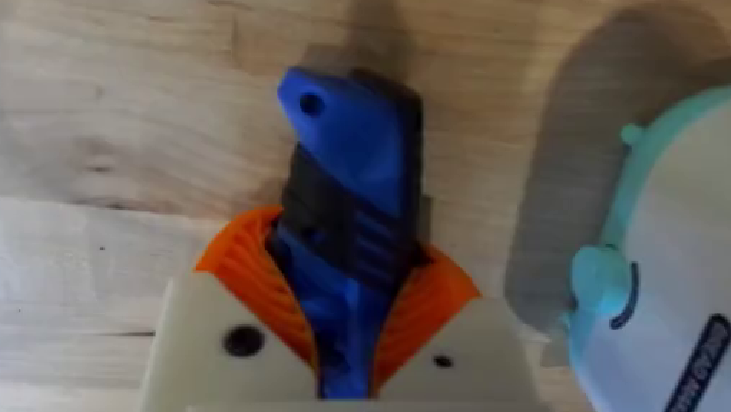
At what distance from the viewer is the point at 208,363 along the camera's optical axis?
0.451 feet

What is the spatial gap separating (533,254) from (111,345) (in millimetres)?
179

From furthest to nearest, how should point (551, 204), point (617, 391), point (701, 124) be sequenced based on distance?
1. point (551, 204)
2. point (617, 391)
3. point (701, 124)

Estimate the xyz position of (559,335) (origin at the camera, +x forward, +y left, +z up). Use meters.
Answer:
(0.240, -0.087, -0.058)

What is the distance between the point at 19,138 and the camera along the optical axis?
0.17 m

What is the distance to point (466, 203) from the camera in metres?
0.20

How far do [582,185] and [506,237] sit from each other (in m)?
0.03

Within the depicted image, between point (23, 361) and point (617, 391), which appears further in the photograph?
point (23, 361)

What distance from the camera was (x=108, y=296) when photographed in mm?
203

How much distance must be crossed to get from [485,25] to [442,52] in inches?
0.62

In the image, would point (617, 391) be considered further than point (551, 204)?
No

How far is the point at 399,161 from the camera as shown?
6.63 inches

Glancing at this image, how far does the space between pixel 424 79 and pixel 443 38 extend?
14mm

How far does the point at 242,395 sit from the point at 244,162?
0.277 ft

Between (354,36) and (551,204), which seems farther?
(551,204)

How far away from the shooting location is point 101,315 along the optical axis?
0.680 feet

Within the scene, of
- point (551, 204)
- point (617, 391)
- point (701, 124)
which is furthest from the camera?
point (551, 204)

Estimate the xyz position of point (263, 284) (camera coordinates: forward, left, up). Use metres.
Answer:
(0.165, 0.033, -0.025)

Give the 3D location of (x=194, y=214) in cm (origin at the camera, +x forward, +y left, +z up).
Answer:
(19.1, 6.3, -0.3)

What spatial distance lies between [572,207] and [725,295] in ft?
0.24

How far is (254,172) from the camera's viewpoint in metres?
0.19

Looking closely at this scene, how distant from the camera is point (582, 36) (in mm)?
177

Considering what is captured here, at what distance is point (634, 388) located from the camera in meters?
0.17
